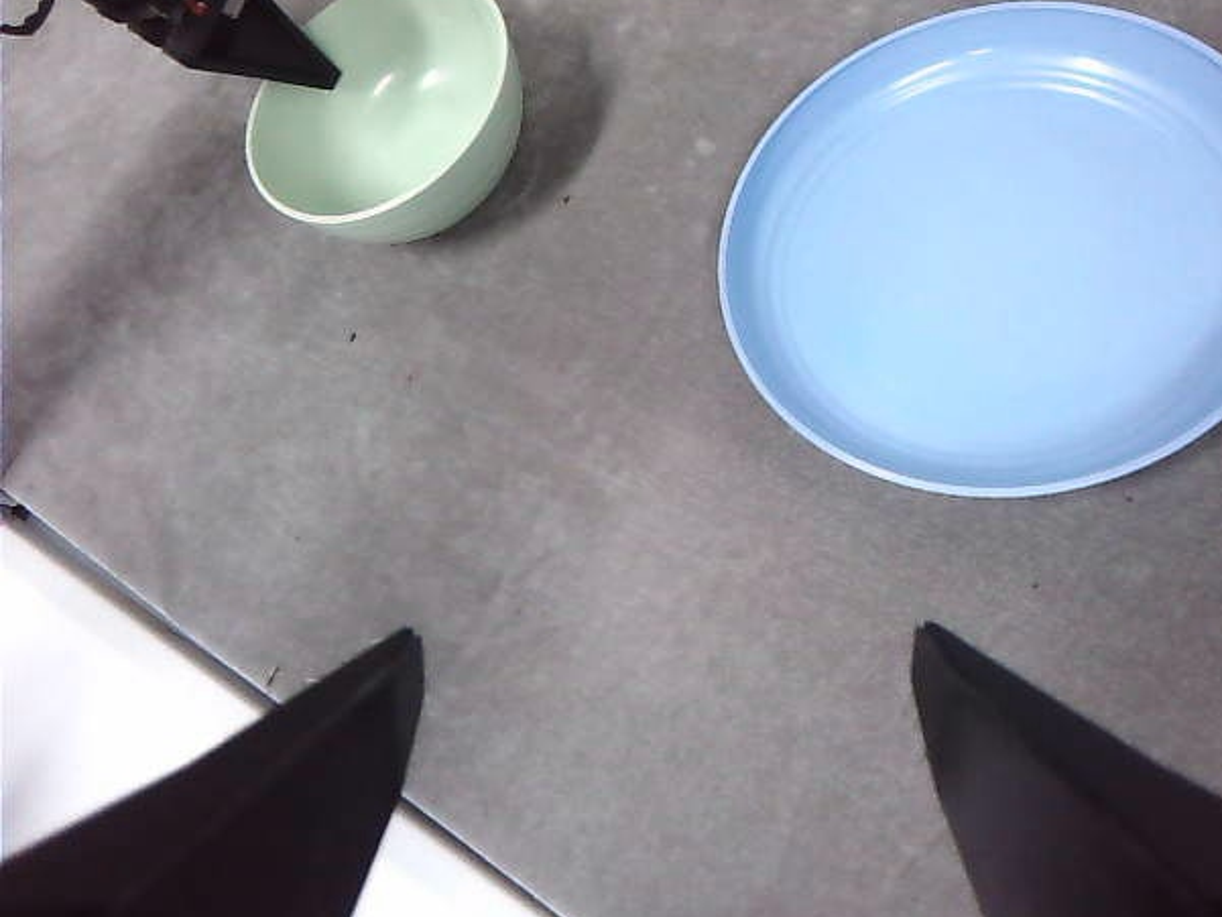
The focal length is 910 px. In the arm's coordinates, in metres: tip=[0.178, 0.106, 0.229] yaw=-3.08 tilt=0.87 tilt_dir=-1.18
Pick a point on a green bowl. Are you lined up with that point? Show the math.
Green bowl: at (387, 155)
Going straight down, the gripper lands at: (891, 779)
Offset right in the image: about -0.215 m
Offset up in the image: about 0.294 m
Image right, in the arm's axes = (cos(yaw), sin(yaw)) = (cos(-3.08), sin(-3.08)) = (-0.998, -0.062)
Image up, in the arm's axes = (-sin(yaw), cos(yaw)) = (0.062, -0.998)
Move = offset right * image right + offset up * image up = -0.215 * (-0.998, -0.062) + 0.294 * (0.062, -0.998) = (0.233, -0.280) m
New position = tip + move = (0.178, 0.106) + (0.233, -0.280) = (0.411, -0.174) m
Length of the move = sqrt(0.233^2 + (-0.280)^2) = 0.364 m
Lined up (within 0.02 m)? 0.364 >= 0.02, so no
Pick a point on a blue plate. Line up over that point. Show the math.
Blue plate: at (1009, 257)
Going straight down, the gripper lands at: (891, 779)
Offset right in the image: about 0.062 m
Offset up in the image: about 0.183 m
Image right, in the arm's axes = (cos(yaw), sin(yaw)) = (cos(-3.08), sin(-3.08)) = (-0.998, -0.062)
Image up, in the arm's axes = (-sin(yaw), cos(yaw)) = (0.062, -0.998)
Move = offset right * image right + offset up * image up = 0.062 * (-0.998, -0.062) + 0.183 * (0.062, -0.998) = (-0.051, -0.186) m
New position = tip + move = (0.178, 0.106) + (-0.051, -0.186) = (0.127, -0.080) m
Length of the move = sqrt((-0.051)^2 + (-0.186)^2) = 0.193 m
Lined up before the move (within 0.02 m)? 0.193 >= 0.02, so no
